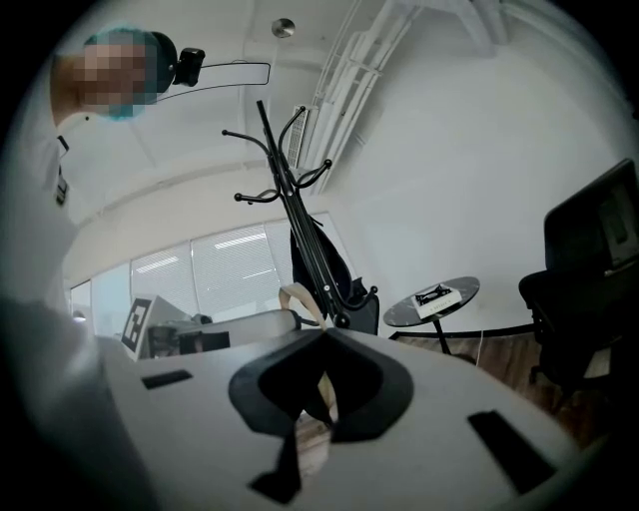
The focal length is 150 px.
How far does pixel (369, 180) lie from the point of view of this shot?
roughly 187.0 cm

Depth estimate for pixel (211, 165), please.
roughly 186.4 cm

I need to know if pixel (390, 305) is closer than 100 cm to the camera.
no

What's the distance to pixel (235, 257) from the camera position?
roughly 181.8 cm

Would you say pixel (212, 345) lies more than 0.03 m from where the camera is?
yes

